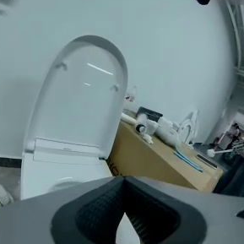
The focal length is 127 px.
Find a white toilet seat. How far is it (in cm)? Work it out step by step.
Pixel: (84, 94)
Edge pixels: (32, 112), (118, 128)
Span in pixels = √((118 - 32)² + (128 - 112)²) = 87 px
Actual span ≈ 38.4 cm
Distance = focal length × actual span / span in pixels = 127 × 38.4 / 87 = 56.1 cm
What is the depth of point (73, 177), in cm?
45.3
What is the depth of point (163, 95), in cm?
120.9
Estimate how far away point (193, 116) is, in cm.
174.1
